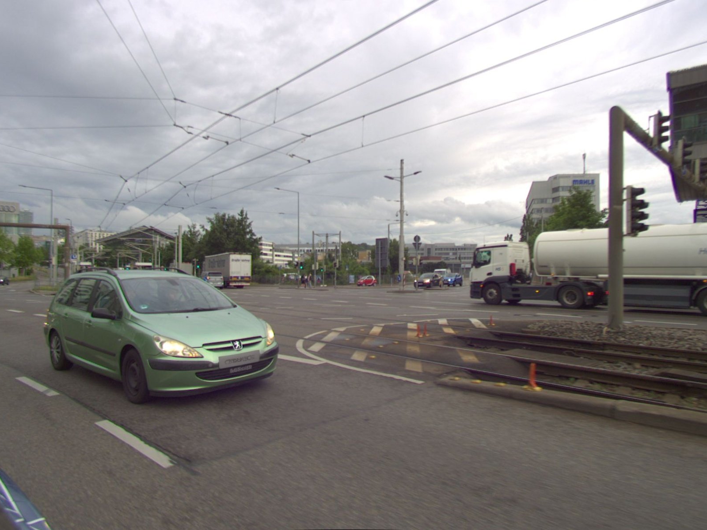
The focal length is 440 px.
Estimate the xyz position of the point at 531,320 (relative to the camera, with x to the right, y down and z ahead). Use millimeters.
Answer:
(5583, 1704, 13917)

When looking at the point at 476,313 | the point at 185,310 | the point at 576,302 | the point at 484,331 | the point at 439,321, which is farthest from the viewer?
the point at 576,302

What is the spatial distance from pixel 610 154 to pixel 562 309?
398 inches

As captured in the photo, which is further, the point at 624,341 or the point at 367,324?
the point at 367,324

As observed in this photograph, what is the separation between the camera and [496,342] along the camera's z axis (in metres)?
9.91

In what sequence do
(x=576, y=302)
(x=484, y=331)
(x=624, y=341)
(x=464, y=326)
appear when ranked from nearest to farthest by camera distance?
(x=624, y=341), (x=484, y=331), (x=464, y=326), (x=576, y=302)

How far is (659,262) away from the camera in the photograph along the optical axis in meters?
16.6

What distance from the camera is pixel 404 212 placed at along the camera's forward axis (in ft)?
119

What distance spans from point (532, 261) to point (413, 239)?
17.6 meters

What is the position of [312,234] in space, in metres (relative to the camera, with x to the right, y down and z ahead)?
(-6.61, -4.77, 69.96)

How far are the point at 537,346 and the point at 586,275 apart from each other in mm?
10038

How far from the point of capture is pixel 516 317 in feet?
49.8

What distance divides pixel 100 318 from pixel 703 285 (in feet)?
61.6

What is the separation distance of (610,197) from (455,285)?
42486 mm

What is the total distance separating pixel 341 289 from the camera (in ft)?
179

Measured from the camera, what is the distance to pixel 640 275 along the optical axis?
17.3 metres

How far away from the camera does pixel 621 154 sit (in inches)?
422

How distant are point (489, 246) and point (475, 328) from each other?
1036cm

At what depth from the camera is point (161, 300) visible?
7.62 meters

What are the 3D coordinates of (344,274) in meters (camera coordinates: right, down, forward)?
(-1.45, 1.55, 69.84)

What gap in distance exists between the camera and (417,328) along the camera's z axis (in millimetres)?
12678

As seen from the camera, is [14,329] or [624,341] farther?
[14,329]

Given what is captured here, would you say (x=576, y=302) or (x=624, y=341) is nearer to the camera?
(x=624, y=341)
